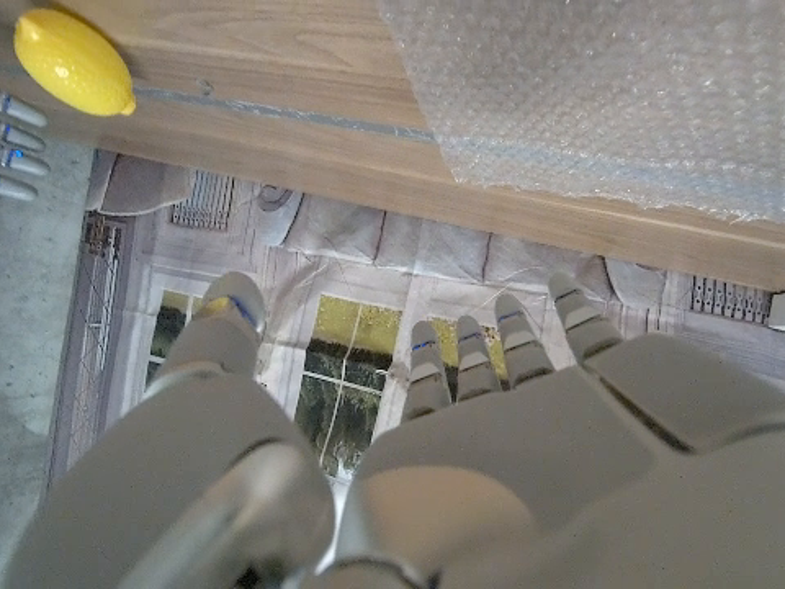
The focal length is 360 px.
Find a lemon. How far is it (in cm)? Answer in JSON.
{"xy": [74, 61], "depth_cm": 28.0}
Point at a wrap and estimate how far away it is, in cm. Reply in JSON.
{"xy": [684, 98], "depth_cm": 20.1}
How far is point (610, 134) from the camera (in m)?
0.249
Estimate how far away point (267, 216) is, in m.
0.662
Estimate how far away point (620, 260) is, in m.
0.529
